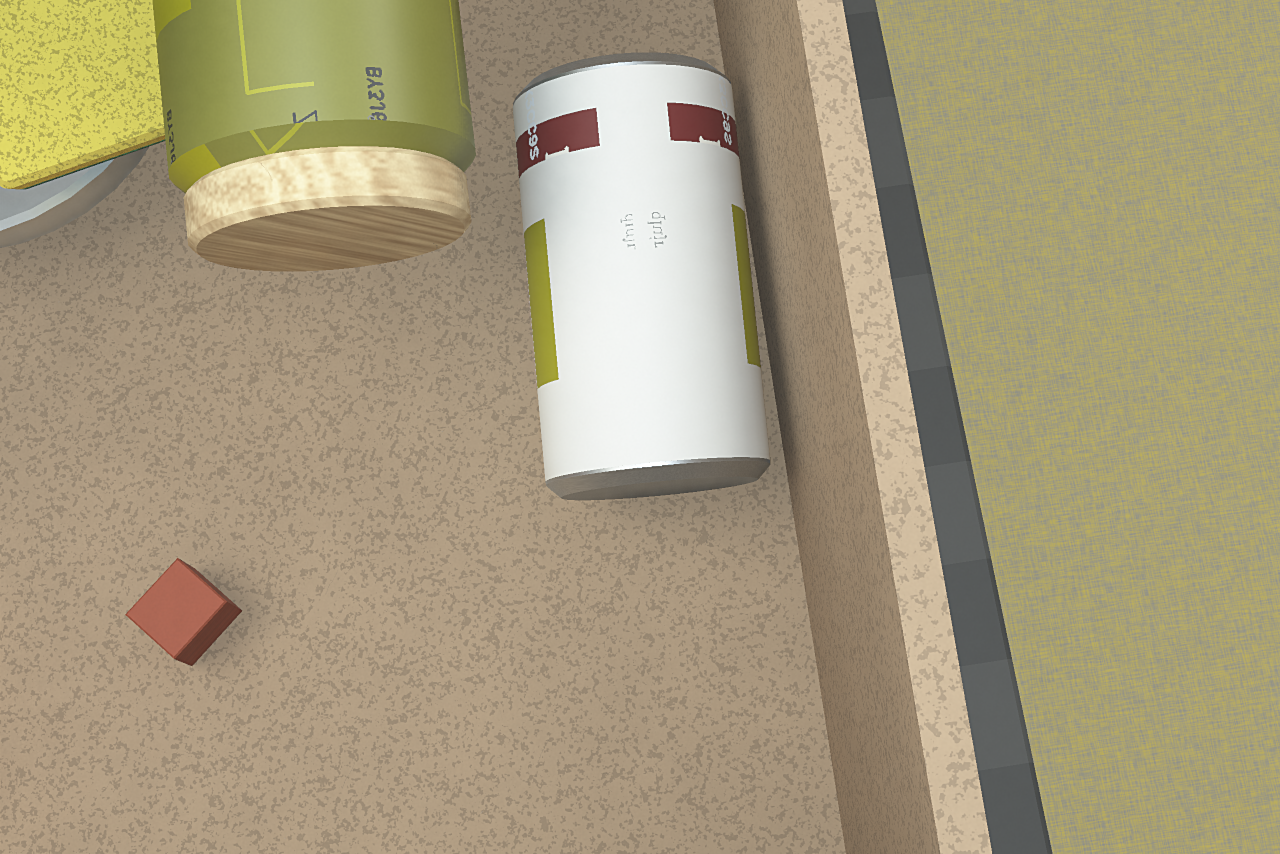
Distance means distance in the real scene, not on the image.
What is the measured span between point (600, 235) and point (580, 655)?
0.429 feet

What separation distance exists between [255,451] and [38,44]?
139 millimetres

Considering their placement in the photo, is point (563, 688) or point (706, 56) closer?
point (563, 688)

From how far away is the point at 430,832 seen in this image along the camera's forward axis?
50.0 cm

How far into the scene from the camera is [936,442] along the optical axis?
53.2cm

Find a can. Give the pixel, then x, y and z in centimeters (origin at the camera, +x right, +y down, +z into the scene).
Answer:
[639, 278], at (0.0, -4.1, 46.6)

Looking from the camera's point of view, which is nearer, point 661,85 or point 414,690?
point 661,85

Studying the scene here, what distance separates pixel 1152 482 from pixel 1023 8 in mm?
450

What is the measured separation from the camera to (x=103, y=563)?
521 millimetres

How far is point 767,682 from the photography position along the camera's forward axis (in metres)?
0.511

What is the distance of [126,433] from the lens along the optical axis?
20.89 inches

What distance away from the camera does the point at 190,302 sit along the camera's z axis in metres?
0.541

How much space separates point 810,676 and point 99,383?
24.2 centimetres

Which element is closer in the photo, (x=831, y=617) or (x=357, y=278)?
(x=831, y=617)

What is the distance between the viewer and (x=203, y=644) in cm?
50.7

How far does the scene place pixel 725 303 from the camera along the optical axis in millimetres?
475

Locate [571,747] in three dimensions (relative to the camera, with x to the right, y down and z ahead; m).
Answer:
(-0.021, 0.096, 0.506)

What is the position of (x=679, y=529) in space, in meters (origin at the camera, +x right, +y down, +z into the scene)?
(0.012, 0.032, 0.522)
